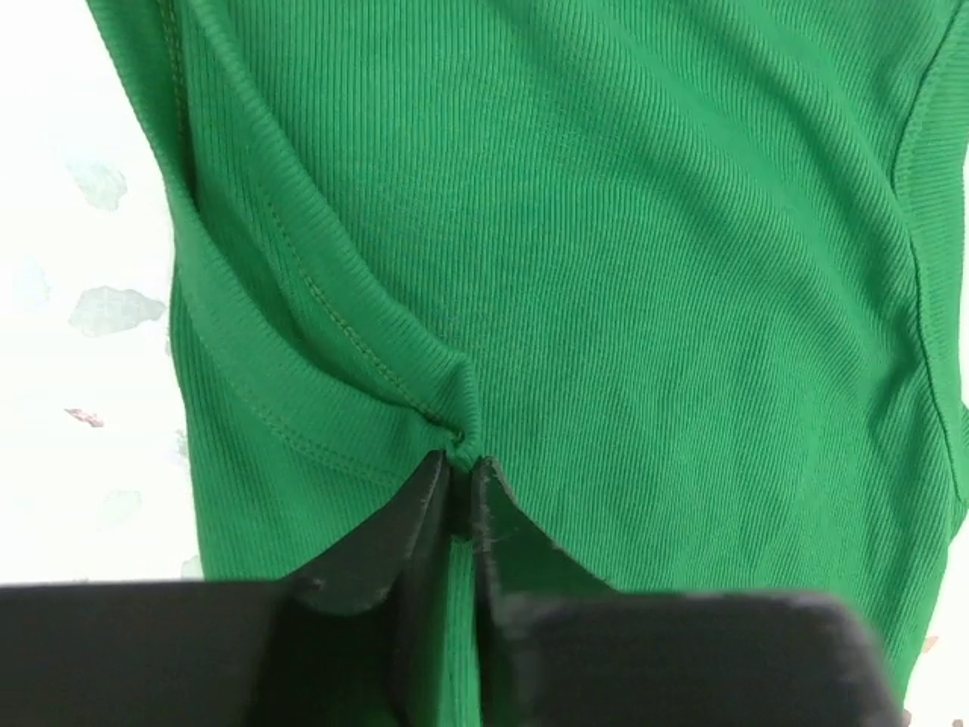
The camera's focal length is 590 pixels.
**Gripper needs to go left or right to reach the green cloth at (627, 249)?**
Right

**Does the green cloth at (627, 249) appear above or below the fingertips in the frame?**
Above

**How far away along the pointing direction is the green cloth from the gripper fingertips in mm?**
57 millimetres

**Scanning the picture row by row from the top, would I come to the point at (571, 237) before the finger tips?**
Yes

